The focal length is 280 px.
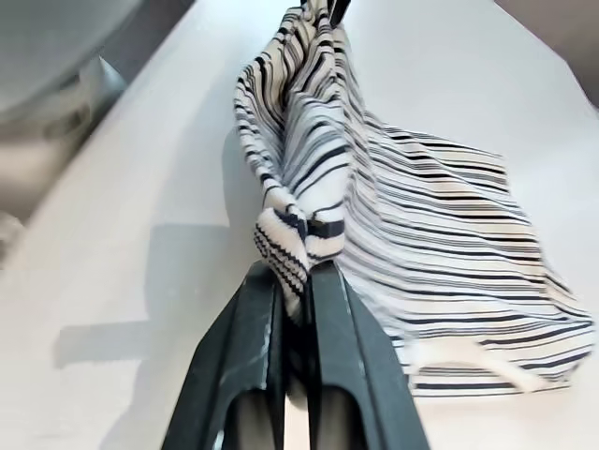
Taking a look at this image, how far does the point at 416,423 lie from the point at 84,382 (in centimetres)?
12.5

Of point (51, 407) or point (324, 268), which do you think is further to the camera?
point (51, 407)

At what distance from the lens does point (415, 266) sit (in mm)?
184

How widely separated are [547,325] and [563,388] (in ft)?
0.142

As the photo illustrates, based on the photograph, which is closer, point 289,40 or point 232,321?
point 232,321

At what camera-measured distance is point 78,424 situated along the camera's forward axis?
10.7 cm

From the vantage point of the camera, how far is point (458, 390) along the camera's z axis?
0.534 ft

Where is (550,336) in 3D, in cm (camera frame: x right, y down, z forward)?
(18.1, 6.8, 20.3)

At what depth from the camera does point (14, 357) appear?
0.108m

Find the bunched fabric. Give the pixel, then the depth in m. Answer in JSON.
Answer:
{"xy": [284, 234], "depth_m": 0.071}

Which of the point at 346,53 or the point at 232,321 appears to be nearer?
the point at 232,321

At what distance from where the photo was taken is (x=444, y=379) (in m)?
0.162

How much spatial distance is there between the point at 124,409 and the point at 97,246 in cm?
7.3

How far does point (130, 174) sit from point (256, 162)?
94 mm

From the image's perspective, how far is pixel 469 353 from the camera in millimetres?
173

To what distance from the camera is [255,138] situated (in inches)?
4.38

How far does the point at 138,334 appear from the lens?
125 mm

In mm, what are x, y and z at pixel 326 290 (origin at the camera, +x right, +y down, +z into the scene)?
(7, 12, 68)
